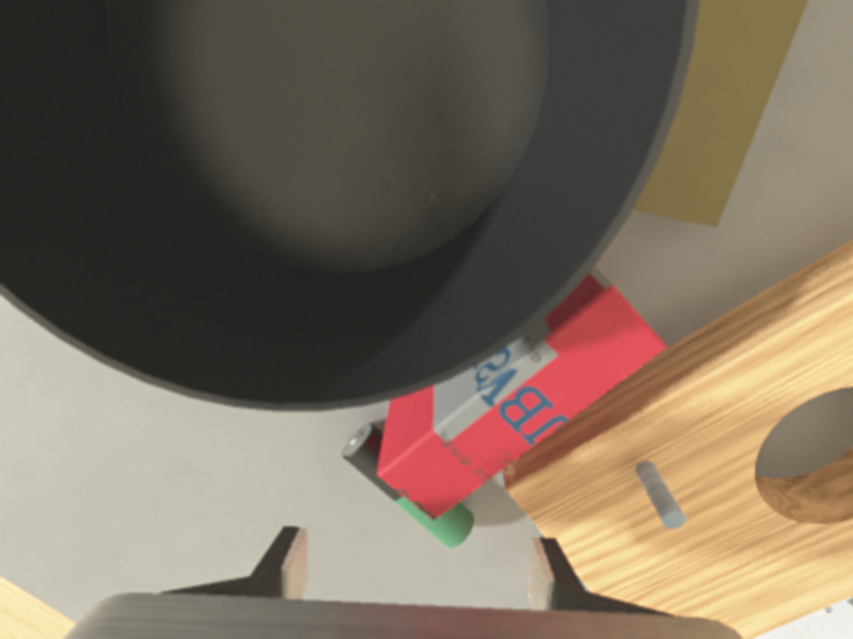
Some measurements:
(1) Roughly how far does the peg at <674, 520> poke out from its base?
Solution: Approx. 0.021 m
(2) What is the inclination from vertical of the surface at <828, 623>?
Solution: Approx. 0°
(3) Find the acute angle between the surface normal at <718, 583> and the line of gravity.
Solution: Approx. 0°
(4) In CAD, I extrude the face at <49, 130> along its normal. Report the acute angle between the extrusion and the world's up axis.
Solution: Approx. 80°
